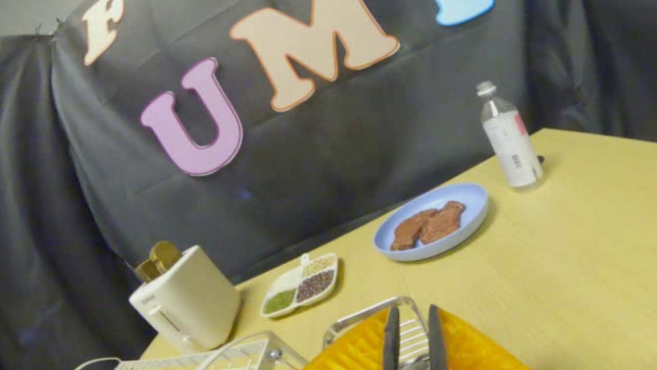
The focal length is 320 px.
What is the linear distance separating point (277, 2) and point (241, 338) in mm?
916

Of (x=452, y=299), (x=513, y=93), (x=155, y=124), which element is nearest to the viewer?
(x=452, y=299)

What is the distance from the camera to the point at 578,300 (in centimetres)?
21.1

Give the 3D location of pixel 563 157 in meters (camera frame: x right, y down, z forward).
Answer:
(0.413, -0.060, 0.460)

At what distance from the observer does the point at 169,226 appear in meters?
0.960

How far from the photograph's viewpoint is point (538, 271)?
0.281 m

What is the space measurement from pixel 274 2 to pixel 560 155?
85.0cm

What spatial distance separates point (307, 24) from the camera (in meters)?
0.772

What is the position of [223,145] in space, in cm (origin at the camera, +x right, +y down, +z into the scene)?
(-30.7, -12.5, 88.2)

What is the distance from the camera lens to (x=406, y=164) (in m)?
0.830

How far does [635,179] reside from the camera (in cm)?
28.6

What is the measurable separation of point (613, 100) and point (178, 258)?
1.271 m

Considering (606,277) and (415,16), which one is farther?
(415,16)

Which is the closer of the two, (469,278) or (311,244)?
(469,278)

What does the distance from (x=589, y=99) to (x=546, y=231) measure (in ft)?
2.257

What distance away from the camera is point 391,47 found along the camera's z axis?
76.4cm

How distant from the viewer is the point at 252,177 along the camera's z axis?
0.894 meters

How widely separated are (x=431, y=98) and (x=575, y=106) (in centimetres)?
44.1

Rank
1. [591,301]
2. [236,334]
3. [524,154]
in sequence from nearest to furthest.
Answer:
[591,301] → [524,154] → [236,334]

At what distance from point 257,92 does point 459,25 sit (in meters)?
0.582

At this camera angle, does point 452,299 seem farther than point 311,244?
No

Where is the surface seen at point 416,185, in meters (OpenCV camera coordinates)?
(0.232, 0.000, 0.833)

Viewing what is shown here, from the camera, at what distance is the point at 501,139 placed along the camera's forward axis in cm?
44.0
